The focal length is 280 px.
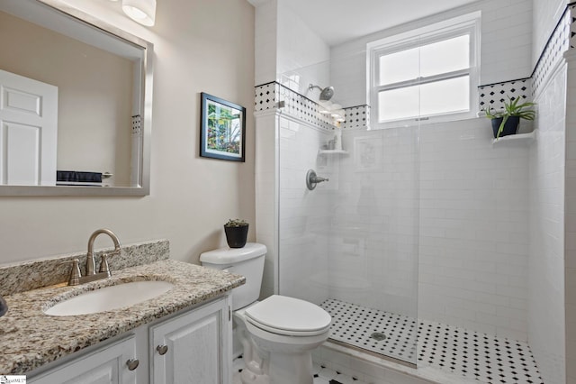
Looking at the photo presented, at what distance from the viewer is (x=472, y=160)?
231 centimetres

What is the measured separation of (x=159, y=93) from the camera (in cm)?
160

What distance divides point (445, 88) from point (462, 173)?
79 cm

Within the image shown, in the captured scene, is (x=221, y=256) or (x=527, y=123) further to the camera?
(x=527, y=123)

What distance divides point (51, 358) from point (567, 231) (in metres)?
1.93

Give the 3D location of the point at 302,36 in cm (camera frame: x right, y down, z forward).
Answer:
(13, -140, 255)

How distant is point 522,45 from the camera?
213cm

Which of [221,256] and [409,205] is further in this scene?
[409,205]

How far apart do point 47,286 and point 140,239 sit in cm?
43

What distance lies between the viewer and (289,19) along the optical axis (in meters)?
2.37

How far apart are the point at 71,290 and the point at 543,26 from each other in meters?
2.85

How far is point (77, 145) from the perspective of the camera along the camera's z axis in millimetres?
1260

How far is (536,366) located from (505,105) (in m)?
1.79

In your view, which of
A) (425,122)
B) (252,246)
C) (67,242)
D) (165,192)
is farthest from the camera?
(425,122)

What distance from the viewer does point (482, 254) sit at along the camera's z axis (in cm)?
228

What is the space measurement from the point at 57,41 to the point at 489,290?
3.13 metres

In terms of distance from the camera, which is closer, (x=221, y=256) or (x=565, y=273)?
(x=565, y=273)

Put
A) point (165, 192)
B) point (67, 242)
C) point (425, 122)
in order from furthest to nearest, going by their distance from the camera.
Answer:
point (425, 122)
point (165, 192)
point (67, 242)

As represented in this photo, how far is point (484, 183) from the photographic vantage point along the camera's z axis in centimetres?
227

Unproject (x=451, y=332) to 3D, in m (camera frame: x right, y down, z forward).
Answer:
(1.32, 1.13, 2.29)

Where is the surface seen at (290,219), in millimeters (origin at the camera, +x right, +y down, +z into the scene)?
(18, 223, 2301)

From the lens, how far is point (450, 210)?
7.89ft

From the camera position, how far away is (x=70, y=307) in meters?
1.07
